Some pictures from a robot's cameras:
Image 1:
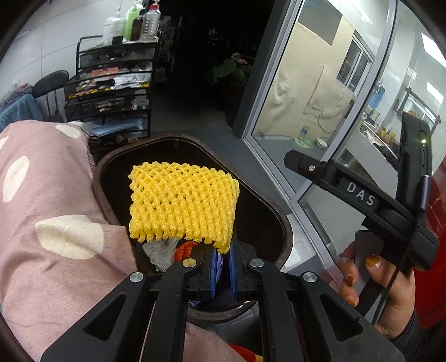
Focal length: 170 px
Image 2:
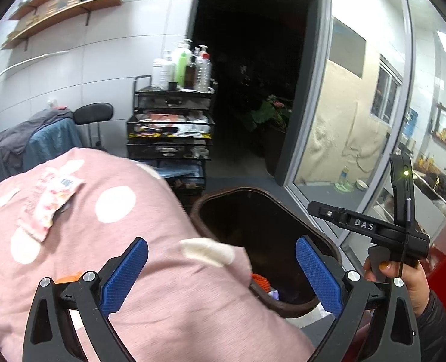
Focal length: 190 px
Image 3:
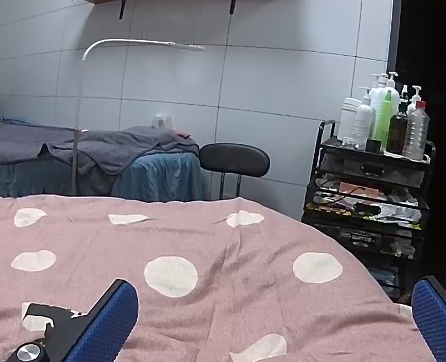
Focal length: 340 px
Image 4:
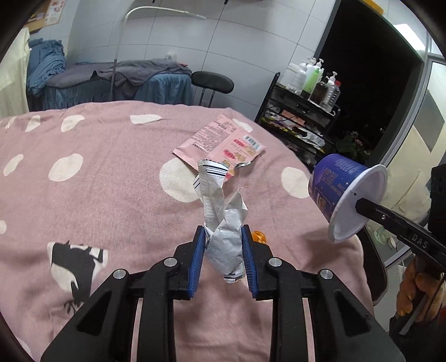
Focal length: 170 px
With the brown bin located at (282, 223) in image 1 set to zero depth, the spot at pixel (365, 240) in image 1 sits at -13.7 cm.
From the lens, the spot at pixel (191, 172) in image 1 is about 10.2 cm away.
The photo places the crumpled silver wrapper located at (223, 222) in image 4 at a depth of 10.9 cm.
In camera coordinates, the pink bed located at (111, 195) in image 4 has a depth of 17.3 cm.
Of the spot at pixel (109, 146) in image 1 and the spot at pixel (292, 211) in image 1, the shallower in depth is the spot at pixel (109, 146) in image 1.
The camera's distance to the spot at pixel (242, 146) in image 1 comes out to 157.8 cm.
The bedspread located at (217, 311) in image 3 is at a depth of 39.0 cm.
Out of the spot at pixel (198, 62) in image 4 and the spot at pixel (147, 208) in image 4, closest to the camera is the spot at pixel (147, 208) in image 4.
